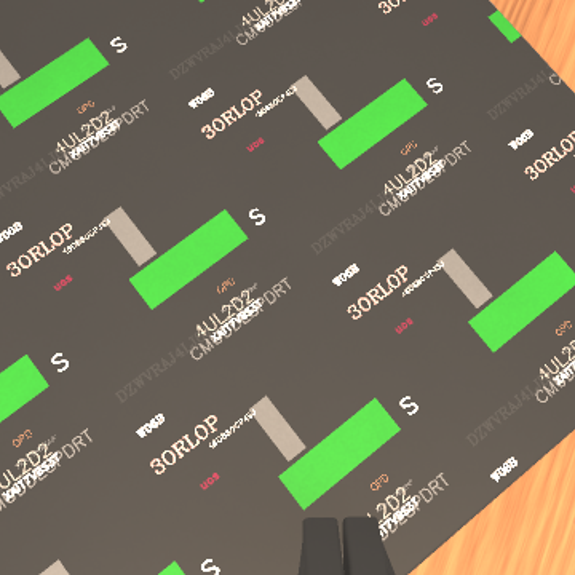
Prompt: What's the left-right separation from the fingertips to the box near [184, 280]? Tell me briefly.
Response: Probably 1.4 in left.

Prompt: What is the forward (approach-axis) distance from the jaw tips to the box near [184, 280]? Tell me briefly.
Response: Around 1.5 in to go.

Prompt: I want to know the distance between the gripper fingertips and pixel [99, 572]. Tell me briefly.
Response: 2.0 in.

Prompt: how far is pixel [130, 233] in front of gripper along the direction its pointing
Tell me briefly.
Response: 1.6 in.

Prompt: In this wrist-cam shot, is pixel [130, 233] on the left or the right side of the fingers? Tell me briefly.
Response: Left for pixel [130, 233].

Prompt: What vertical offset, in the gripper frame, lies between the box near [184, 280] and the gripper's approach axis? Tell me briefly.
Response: Move 1.9 in up.

